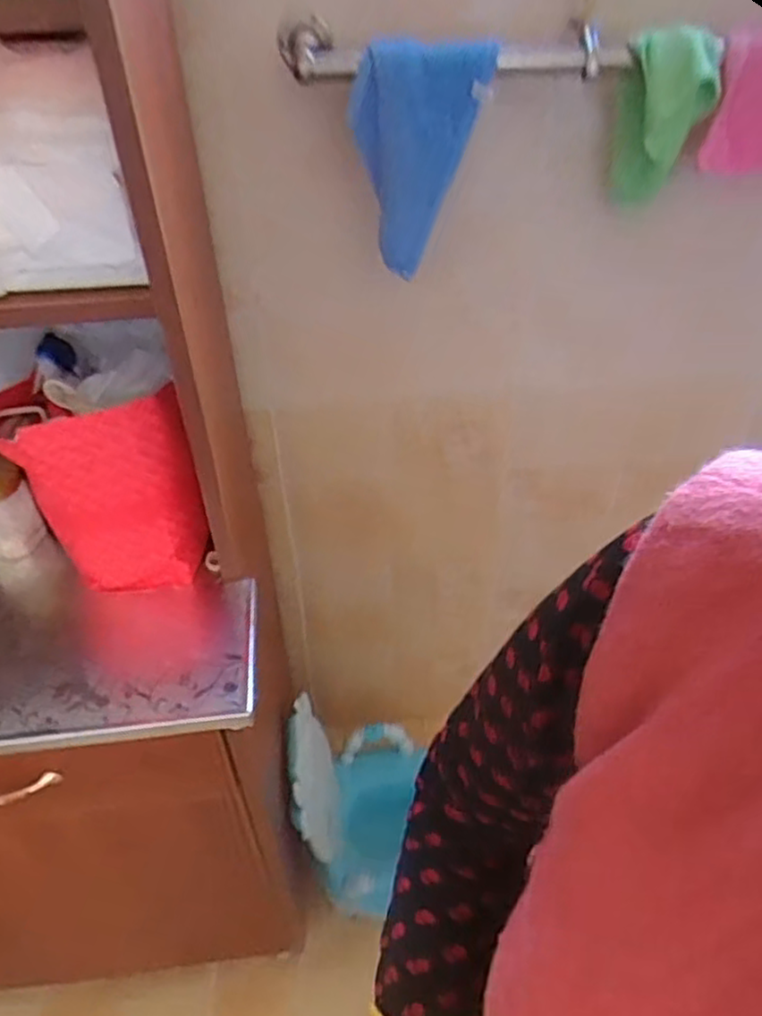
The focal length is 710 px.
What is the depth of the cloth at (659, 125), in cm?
71.7
